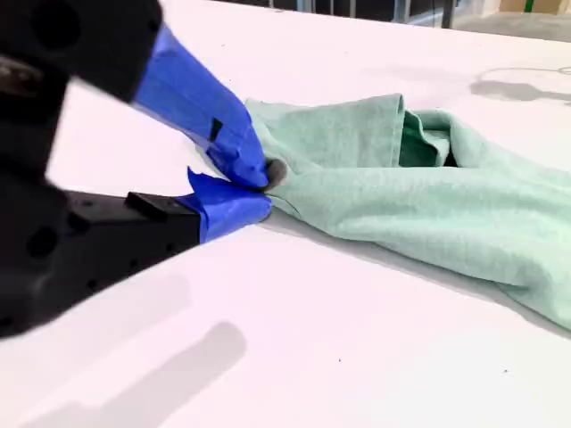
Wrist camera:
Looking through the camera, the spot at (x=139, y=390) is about 118 mm away.
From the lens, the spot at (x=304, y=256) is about 163 mm away.
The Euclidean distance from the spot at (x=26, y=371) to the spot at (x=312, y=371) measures 91 mm.
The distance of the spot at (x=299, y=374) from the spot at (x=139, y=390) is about 48 mm.
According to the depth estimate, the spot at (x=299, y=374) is 119 mm from the camera.
